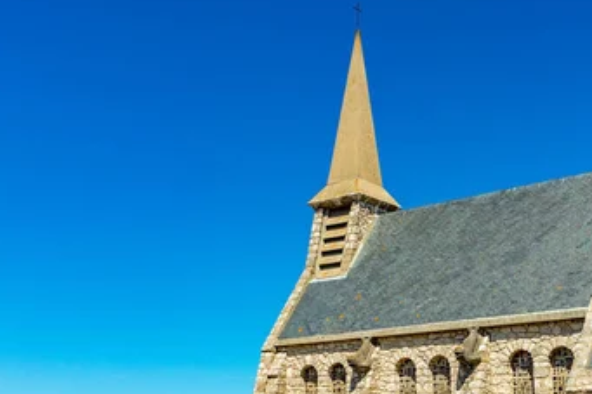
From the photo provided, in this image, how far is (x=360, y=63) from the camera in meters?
44.8

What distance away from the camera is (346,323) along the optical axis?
33.9 m

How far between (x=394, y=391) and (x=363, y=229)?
10.4m

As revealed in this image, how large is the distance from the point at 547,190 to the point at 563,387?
33.2ft

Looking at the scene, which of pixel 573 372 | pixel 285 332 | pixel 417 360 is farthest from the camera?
pixel 285 332

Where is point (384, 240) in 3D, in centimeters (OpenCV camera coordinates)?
(407, 200, 3833)

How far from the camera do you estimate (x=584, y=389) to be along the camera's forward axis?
23457mm

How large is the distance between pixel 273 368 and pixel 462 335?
30.6 feet

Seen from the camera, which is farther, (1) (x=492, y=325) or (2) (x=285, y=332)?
(2) (x=285, y=332)

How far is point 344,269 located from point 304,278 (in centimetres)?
231

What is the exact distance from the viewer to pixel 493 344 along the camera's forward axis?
28.1m

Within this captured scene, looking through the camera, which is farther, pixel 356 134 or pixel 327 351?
pixel 356 134

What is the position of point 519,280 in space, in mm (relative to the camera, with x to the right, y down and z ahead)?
(7997, 2967, 29309)

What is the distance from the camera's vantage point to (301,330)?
35498 millimetres

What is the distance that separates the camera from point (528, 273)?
2942 cm

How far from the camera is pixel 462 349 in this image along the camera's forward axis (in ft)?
92.1

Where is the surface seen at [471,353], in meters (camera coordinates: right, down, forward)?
(5.95, 5.30, 27.86)

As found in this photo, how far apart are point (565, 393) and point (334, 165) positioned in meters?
19.9

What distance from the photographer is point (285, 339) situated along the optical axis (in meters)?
35.6

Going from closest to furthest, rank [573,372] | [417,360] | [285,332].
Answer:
[573,372], [417,360], [285,332]

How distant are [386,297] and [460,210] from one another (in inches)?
223

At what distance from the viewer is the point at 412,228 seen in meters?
37.7

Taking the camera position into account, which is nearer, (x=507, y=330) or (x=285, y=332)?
(x=507, y=330)
